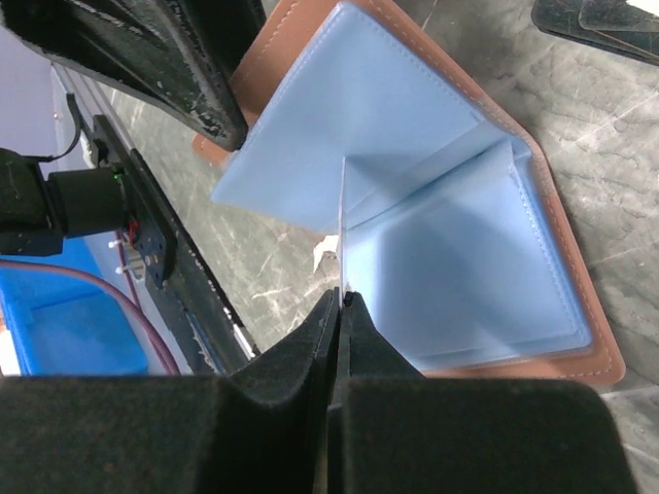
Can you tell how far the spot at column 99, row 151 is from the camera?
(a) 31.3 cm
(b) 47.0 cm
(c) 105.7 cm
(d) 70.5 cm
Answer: b
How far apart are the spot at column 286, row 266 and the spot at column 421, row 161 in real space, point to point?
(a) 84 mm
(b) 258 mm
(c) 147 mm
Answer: c
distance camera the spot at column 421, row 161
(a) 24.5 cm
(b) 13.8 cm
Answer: b
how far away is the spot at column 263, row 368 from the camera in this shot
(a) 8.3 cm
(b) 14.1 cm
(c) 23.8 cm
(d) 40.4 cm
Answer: a
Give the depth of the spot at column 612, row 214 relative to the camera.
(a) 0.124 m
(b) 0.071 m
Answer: a
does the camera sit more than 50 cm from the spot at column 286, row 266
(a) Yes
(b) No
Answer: b
